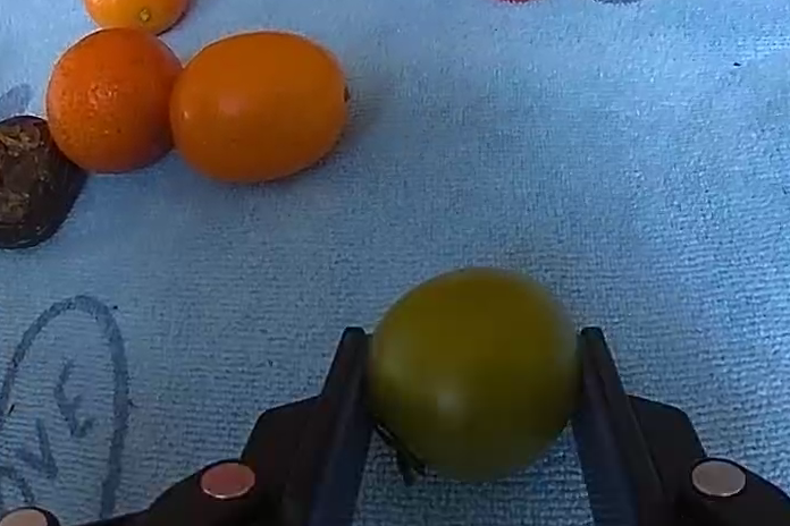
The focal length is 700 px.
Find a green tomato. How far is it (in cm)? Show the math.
Location: (471, 361)
Edges: (369, 375), (578, 375)
Apparent size = 578 − 369 = 209 px
Real size ≈ 3.1 cm
Depth = focal length × real size / apparent size = 700 × 3.1 / 209 = 10.4 cm
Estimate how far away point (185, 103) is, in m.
0.152
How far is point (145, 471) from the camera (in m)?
0.121
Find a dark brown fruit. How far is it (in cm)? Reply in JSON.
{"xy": [17, 186], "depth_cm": 15.1}
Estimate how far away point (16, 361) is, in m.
0.137
